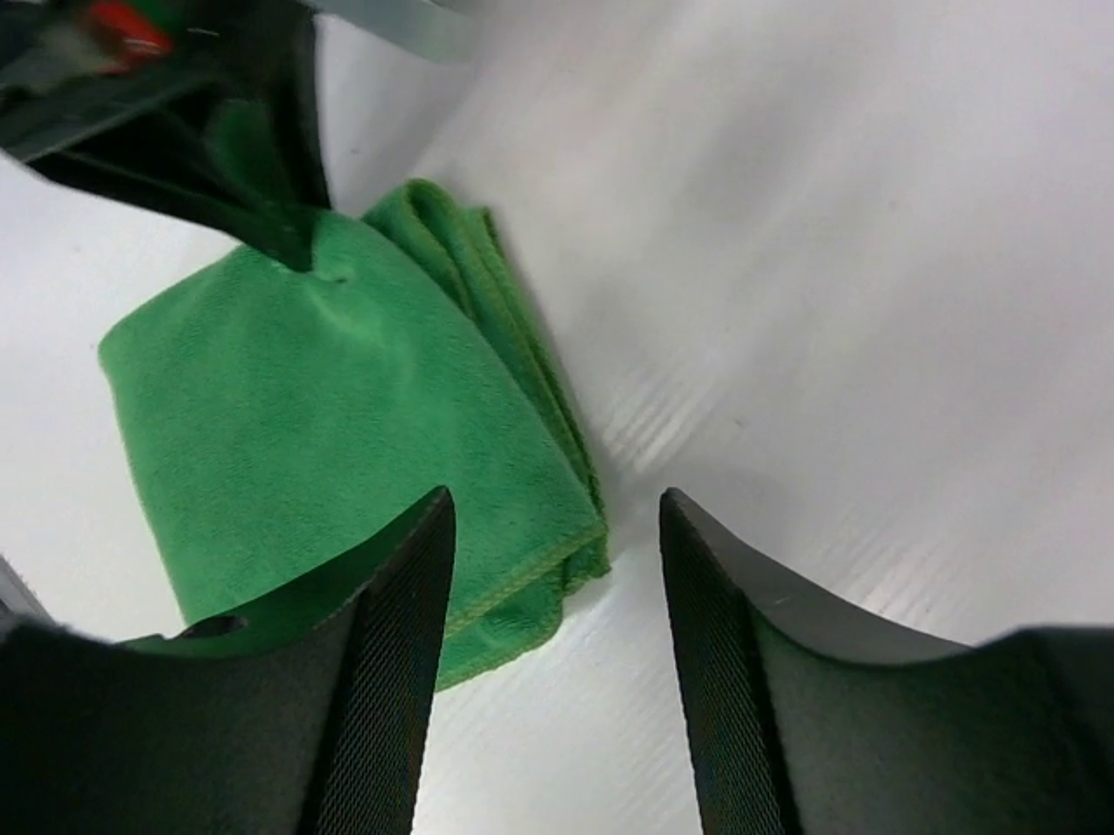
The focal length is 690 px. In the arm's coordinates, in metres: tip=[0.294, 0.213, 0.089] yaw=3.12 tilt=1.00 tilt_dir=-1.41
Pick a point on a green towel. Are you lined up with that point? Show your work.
Green towel: at (314, 435)
Going straight down, the gripper lands at: (624, 480)
Offset right in the image ≈ -0.096 m
Offset up in the image ≈ 0.015 m
Image right, in the arm's axes = (cos(yaw), sin(yaw)) = (cos(3.12), sin(3.12)) = (-1.000, 0.022)
Image up, in the arm's axes = (-sin(yaw), cos(yaw)) = (-0.022, -1.000)
Move = offset right × image right + offset up × image up = -0.096 × (-1.000, 0.022) + 0.015 × (-0.022, -1.000) = (0.096, -0.017) m
Target = tip + move = (0.294, 0.213) + (0.096, -0.017) = (0.390, 0.196) m
Length of the move = √(0.096² + (-0.017)²) = 0.097 m
Lined up (within 0.02 m)? 0.097 ≥ 0.02, so no
